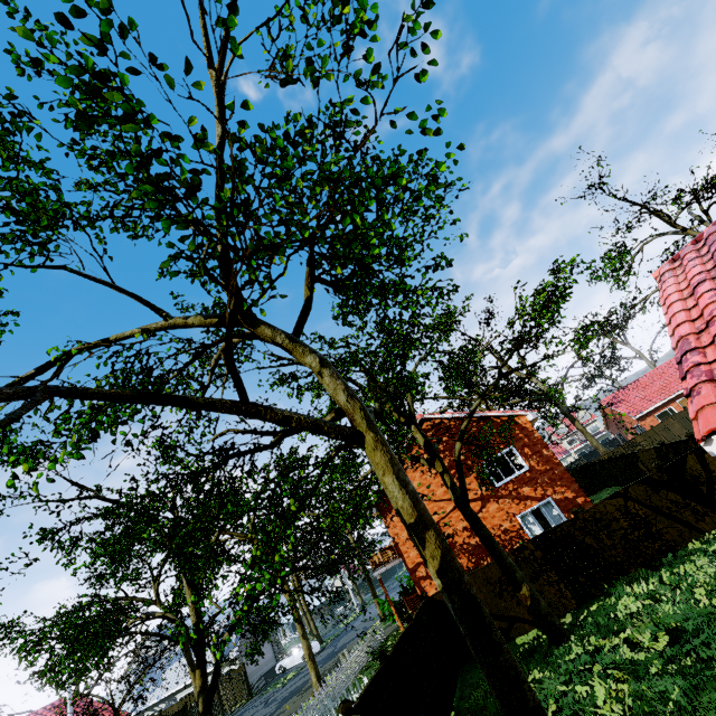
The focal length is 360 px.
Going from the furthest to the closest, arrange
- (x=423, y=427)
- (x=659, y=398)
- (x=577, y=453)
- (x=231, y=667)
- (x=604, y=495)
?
(x=577, y=453)
(x=659, y=398)
(x=231, y=667)
(x=604, y=495)
(x=423, y=427)

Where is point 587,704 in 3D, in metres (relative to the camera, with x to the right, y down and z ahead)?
(5.26, 7.92, 8.19)

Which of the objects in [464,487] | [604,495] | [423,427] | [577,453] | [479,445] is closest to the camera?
[464,487]

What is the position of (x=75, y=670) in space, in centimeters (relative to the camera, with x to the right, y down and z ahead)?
(-871, 964, 1104)

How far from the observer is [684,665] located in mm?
7020

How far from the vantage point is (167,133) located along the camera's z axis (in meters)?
3.08

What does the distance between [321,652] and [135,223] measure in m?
40.8

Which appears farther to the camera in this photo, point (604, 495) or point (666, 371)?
point (666, 371)

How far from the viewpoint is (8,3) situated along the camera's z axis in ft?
19.7

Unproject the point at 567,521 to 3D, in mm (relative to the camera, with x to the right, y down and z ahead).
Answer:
(7851, 6134, 13398)

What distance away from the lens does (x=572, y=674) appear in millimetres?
8766

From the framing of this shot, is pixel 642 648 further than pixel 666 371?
No

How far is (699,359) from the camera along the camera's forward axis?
5.89m

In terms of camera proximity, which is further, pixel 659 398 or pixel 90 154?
pixel 659 398

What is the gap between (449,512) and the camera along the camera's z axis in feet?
64.7

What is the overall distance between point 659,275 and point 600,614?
32.0 feet

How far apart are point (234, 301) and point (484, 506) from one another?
18.9 meters

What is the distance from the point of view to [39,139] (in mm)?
5074

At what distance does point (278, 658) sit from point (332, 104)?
48944mm

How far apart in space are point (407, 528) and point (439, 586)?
2.90 ft

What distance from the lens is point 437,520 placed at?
19.8m

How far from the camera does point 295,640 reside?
185ft

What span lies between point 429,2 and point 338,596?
18.1 metres
